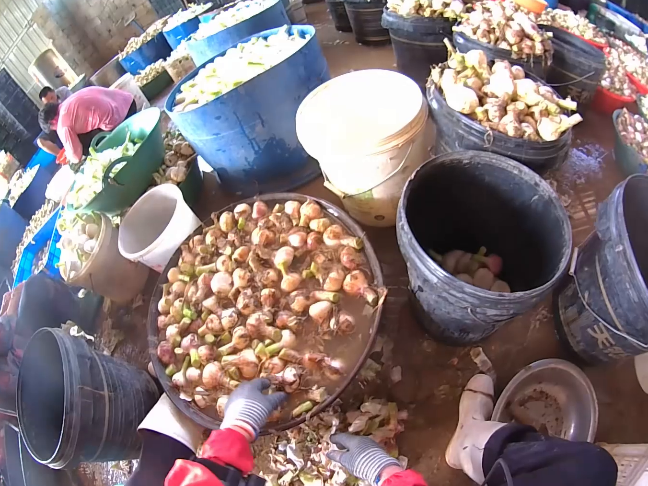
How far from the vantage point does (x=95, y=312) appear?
0.991 metres

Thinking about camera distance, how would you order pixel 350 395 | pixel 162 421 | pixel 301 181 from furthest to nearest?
1. pixel 301 181
2. pixel 350 395
3. pixel 162 421

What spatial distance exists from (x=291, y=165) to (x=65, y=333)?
83.0 cm

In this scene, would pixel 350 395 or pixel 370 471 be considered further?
pixel 350 395

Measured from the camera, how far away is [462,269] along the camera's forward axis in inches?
27.31

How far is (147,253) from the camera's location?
74.7 centimetres

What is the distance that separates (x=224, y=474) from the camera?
298 mm

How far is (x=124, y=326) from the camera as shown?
949mm

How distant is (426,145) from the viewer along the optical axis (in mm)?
696

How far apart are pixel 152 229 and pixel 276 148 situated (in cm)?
44.5

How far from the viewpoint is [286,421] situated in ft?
1.687

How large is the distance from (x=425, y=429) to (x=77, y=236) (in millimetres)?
1259

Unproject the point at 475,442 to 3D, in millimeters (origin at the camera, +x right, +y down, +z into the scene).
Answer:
(280, 350, 395)

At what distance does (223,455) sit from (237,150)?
0.796 meters

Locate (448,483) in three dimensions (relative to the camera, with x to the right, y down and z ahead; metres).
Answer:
(0.307, 0.556, 0.483)

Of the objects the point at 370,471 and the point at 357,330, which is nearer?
the point at 370,471

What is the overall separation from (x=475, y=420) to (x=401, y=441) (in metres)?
0.199

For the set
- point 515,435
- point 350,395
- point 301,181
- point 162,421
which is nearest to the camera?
point 515,435

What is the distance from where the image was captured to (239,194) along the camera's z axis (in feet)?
3.571

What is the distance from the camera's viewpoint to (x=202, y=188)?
3.930 ft

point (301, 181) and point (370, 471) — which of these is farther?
point (301, 181)

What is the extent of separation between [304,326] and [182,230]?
18.87 inches

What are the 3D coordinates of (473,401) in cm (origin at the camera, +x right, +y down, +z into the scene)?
(35.7, 35.9, 55.8)
